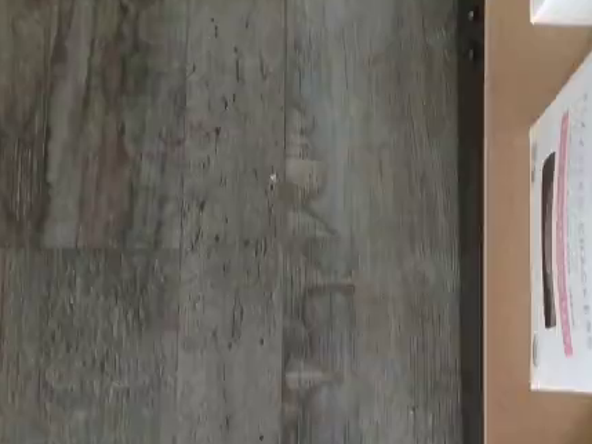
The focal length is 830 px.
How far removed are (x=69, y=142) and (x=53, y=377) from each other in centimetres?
12.3

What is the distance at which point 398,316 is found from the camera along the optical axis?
435mm

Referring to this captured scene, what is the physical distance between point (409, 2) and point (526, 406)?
235 millimetres

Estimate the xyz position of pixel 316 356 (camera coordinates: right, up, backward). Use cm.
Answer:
(1.1, -7.0, -43.2)

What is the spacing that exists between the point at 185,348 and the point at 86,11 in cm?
19.1

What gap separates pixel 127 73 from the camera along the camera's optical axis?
1.514 feet

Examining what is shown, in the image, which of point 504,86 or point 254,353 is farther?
point 254,353

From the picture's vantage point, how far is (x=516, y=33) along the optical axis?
1.284 ft

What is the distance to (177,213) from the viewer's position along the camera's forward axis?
17.55 inches

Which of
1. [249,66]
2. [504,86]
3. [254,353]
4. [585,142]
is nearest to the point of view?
[585,142]

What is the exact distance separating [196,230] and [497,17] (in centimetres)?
18.6

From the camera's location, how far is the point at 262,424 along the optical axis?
0.425 meters

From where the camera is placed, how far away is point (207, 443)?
42.3 centimetres

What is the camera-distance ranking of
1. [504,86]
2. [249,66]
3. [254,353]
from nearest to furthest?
[504,86] → [254,353] → [249,66]

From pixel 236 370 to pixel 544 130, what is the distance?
19.6cm

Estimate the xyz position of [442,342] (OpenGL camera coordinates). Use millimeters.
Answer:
(77, -64, -432)

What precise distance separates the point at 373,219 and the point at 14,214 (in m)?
0.187

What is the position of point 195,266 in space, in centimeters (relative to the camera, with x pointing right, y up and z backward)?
(-5.3, -2.4, -44.0)

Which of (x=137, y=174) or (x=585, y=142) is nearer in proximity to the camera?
(x=585, y=142)

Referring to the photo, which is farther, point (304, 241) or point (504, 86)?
point (304, 241)

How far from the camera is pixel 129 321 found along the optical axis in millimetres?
435

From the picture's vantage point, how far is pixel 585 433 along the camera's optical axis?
0.351m

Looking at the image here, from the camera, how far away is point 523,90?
38.6 centimetres
